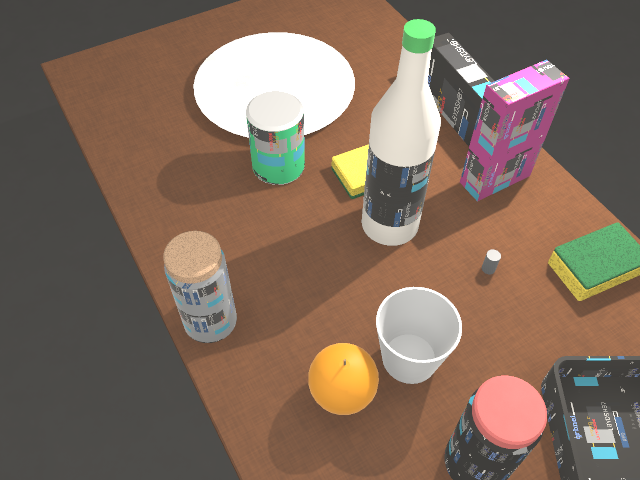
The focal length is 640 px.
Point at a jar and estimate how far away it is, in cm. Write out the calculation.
Position in the image: (200, 285)
Endpoints: (173, 293), (228, 280)
Size in pixels = sqrt((228 - 173)**2 + (293 - 280)**2) = 57 px
Actual size ~ 5.8 cm
Distance = focal length * actual size / size in pixels = 640 * 5.8 / 57 = 65.1 cm
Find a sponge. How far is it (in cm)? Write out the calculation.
Position in the image: (597, 261)
Endpoints: (585, 235), (608, 288)
Size in pixels = sqrt((608 - 585)**2 + (288 - 235)**2) = 58 px
Actual size ~ 7.0 cm
Distance = focal length * actual size / size in pixels = 640 * 7.0 / 58 = 77.2 cm
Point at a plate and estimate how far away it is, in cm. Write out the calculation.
Position in the image: (274, 70)
Endpoints: (194, 86), (354, 81)
Size in pixels = sqrt((354 - 194)**2 + (86 - 81)**2) = 160 px
Actual size ~ 24.7 cm
Distance = focal length * actual size / size in pixels = 640 * 24.7 / 160 = 98.8 cm
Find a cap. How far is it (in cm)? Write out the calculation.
Position in the image: (491, 261)
Endpoints: (486, 273), (495, 250)
Size in pixels = sqrt((495 - 486)**2 + (273 - 250)**2) = 25 px
Actual size ~ 3.2 cm
Distance = focal length * actual size / size in pixels = 640 * 3.2 / 25 = 81.9 cm
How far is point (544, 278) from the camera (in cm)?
80.0
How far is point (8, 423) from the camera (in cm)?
139.4
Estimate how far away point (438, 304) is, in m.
0.696
